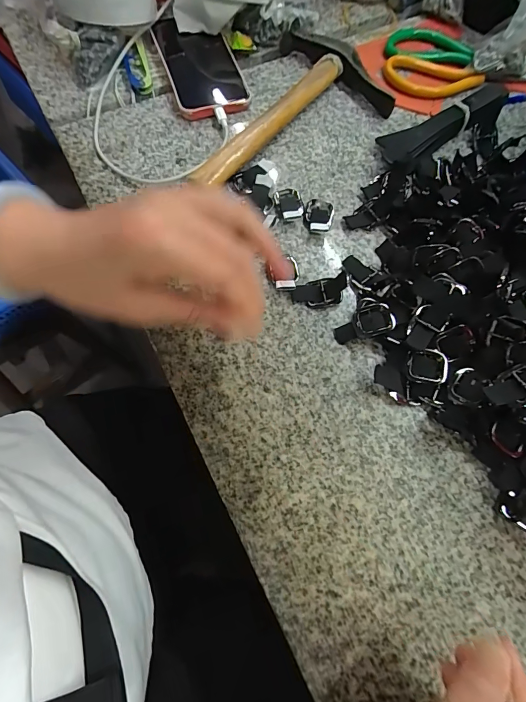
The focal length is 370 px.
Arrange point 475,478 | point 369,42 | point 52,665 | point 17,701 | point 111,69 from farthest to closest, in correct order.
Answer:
1. point 369,42
2. point 111,69
3. point 475,478
4. point 52,665
5. point 17,701

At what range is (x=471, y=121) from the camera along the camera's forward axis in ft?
1.20

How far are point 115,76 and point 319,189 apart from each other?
25.2 cm

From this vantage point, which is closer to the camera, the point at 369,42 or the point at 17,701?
the point at 17,701

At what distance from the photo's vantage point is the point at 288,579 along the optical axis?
0.779ft

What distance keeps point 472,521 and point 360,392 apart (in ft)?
0.37

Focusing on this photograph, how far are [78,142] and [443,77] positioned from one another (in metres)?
0.40

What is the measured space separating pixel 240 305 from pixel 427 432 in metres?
0.17

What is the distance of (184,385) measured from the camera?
279 mm

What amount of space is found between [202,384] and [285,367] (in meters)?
0.06

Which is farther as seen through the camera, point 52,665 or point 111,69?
point 111,69

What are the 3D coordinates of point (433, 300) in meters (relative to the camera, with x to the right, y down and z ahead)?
(0.129, -0.038, 0.280)

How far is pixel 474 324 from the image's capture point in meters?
0.27

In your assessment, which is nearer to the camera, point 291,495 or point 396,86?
point 291,495

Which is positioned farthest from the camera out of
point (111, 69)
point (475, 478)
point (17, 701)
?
point (111, 69)

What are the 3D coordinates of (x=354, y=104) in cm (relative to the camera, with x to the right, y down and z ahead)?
(9.7, -26.2, 39.3)

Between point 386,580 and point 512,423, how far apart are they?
137 millimetres

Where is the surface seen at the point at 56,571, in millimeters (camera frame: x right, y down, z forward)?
(-134, 143, 240)

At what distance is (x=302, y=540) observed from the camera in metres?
0.24

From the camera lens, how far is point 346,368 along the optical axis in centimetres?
28.9

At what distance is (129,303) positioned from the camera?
206mm

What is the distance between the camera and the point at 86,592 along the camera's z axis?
0.24m

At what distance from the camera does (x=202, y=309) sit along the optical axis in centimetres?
21.2
